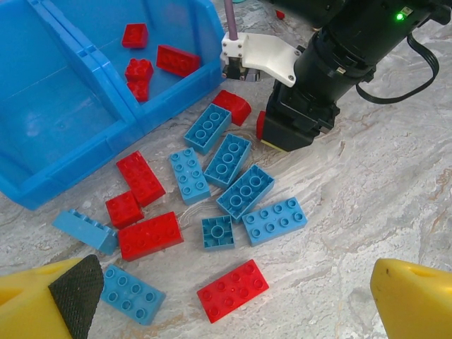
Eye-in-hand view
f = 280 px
Q: If the arm slides the red lego near 145,238 to the right in the image, does that move it toward or away from the red rectangular plastic brick near 223,296?
[A] away from [B] toward
A: B
Q: Trimming the image upward from its lower edge, which of the red lego near 145,238 or the red rectangular plastic brick near 223,296 is the first to be trimmed off?
[A] the red rectangular plastic brick [B] the red lego
A: A
Q: Does moving the red rectangular plastic brick near 223,296 a short way to the left in the image take it farther from the red lego near 145,238?
[A] yes [B] no
A: B
